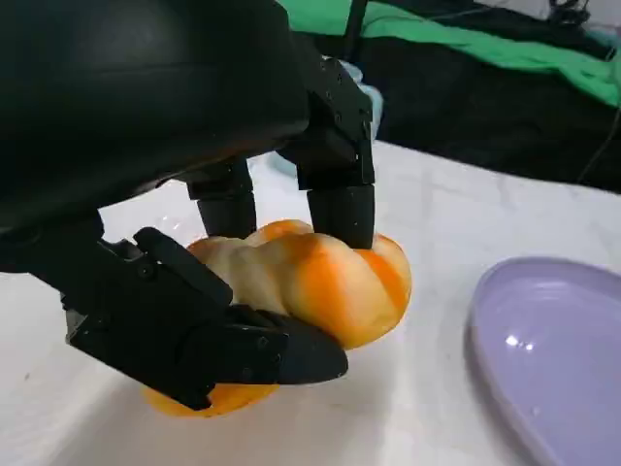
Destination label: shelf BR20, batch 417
<question>What's the spatial distance between the lilac plate near (563,350) and point (156,369), in centimeters? Roughly is fine.</question>
<answer>25</answer>
<question>Hey, which is nearer the camera, point (473,255) or point (564,439)?</question>
<answer>point (564,439)</answer>
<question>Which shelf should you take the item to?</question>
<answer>It should go to shelf BR20.</answer>
<question>Is the lilac plate near (563,350) out past 50 centimeters from the camera? Answer yes or no.</question>
<answer>no</answer>
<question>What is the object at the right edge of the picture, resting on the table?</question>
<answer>A purple plate</answer>
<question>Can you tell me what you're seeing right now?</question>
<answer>My black robotic hand is gripping a puffy orange-and-cream item that looks like bread over a white table, with a purple plate off to the right.</answer>
<question>Check which of point (269,403) and point (435,154) is farther from the camera.</question>
<answer>point (435,154)</answer>
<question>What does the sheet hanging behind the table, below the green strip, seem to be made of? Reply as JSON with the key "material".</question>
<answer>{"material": "fabric"}</answer>
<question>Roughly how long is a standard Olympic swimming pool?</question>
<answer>50 metres</answer>
